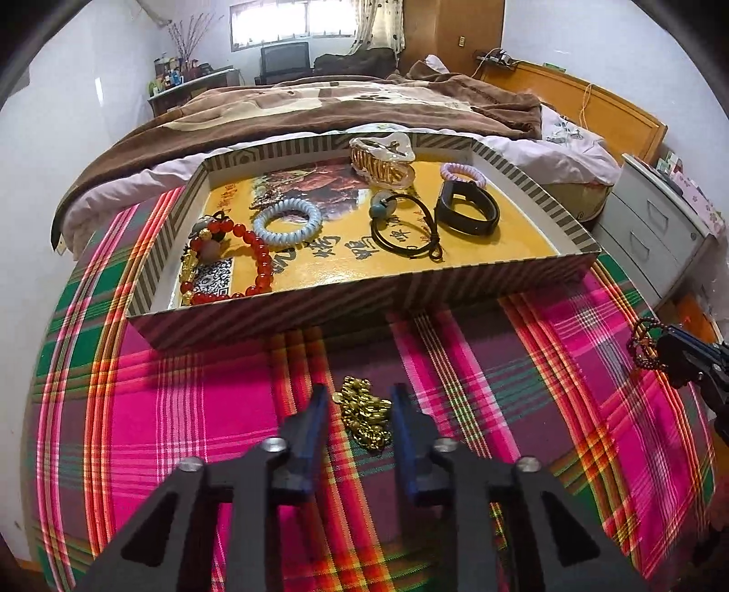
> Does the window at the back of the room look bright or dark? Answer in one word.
Bright
> Identify the one closer to the camera: the pink plaid cloth @ column 182, row 410 or the spot at pixel column 550, row 482. Answer in a sentence.
Comparing the pink plaid cloth @ column 182, row 410 with the spot at pixel column 550, row 482, the nearer to the camera is the spot at pixel column 550, row 482.
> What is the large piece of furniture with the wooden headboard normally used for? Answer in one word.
Sleeping
> How far into the scene is the spot at pixel column 305, row 518, counting from the camera? Measure in inches. Answer in a sentence.
The depth of the spot at pixel column 305, row 518 is 3.7 inches.
> Along the viewing direction, how far away is the striped tray @ column 318, row 310? Measure in inches. Answer in a sentence.
The striped tray @ column 318, row 310 appears at a camera distance of 5.5 inches.
> I want to know how far the spot at pixel column 265, row 496 is from the camera. Measure in inches. Answer in a sentence.
From the lens, the spot at pixel column 265, row 496 is about 2.2 inches away.
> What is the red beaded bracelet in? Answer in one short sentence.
The red beaded bracelet is in the shallow box with striped sides.
